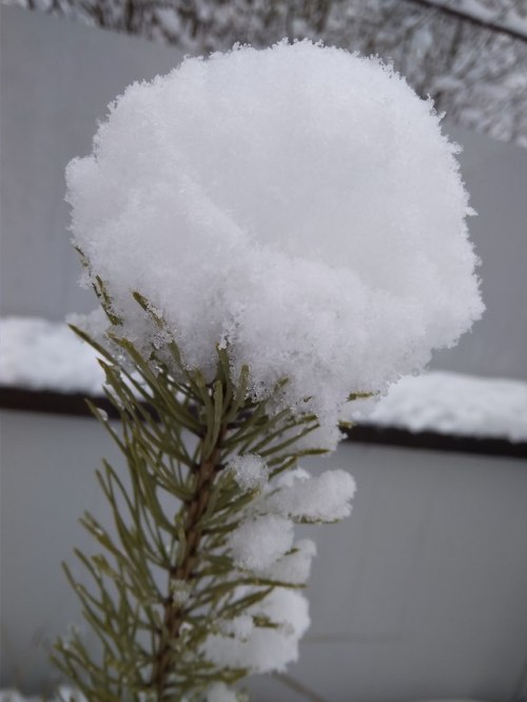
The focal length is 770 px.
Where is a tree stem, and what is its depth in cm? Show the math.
Location: (186, 565)
Opposite edges: (158, 700), (223, 428)
Size in pixels = √((223 - 158)² + (700 - 428)²) = 280 px
True size ≈ 9.8 cm
Distance from the camera = focal length × true size / size in pixels = 770 × 9.8 / 280 = 27.0 cm
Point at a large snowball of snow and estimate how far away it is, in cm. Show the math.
Location: (282, 218)
Opposite edges: (96, 139), (482, 304)
Size in pixels = √((482 - 96)² + (304 - 139)²) = 420 px
True size ≈ 11.7 cm
Distance from the camera = focal length × true size / size in pixels = 770 × 11.7 / 420 = 21.4 cm
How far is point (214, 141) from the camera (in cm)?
21.7
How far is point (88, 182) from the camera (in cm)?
22.4
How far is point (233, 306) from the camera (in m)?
0.205
